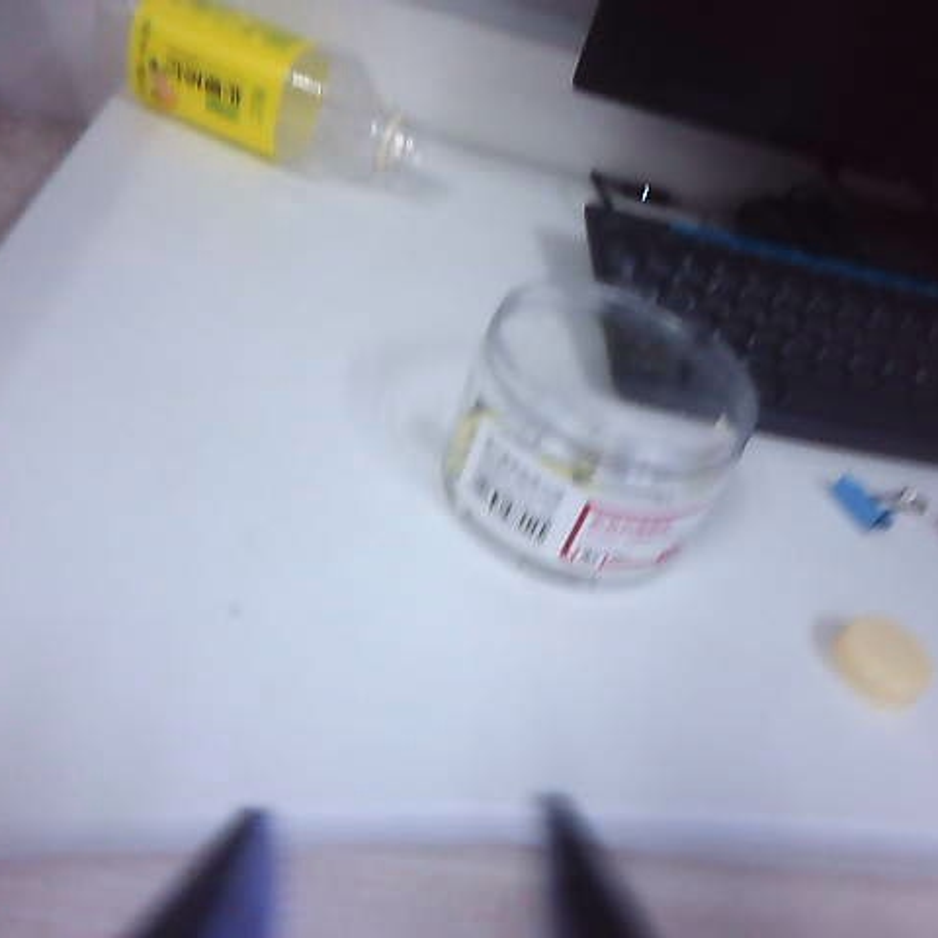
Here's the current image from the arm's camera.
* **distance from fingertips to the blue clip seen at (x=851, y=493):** 341 mm.
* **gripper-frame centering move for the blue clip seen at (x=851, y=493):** Right 163 mm, down 119 mm.
